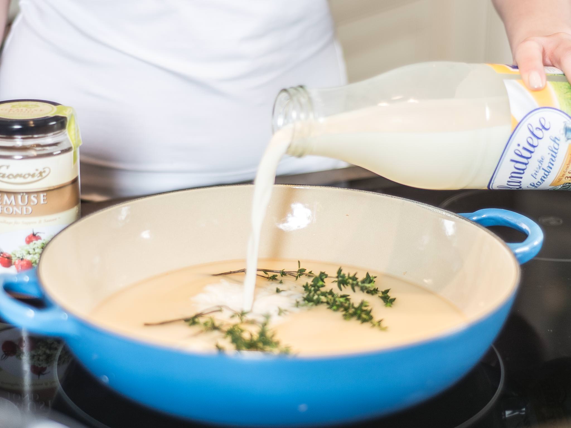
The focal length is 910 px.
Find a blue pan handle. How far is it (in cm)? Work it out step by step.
Position in the image: (515, 223)
Opposite edges: (460, 214), (541, 248)
Apparent span = √((541 − 460)² + (248 − 214)²) = 88 px
Real span ≈ 5.1 cm
Distance from the camera = focal length × real span ÷ apparent span = 910 × 5.1 ÷ 88 = 52.7 cm
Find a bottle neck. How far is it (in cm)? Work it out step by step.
Position in the image: (294, 117)
Opposite edges: (291, 87), (299, 156)
Apparent span = √((299 − 291)² + (156 − 87)²) = 69 px
Real span ≈ 4.2 cm
Distance from the camera = focal length × real span ÷ apparent span = 910 × 4.2 ÷ 69 = 55.4 cm
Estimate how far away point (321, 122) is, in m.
0.549
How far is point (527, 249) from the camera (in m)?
0.510
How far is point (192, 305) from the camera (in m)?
0.549
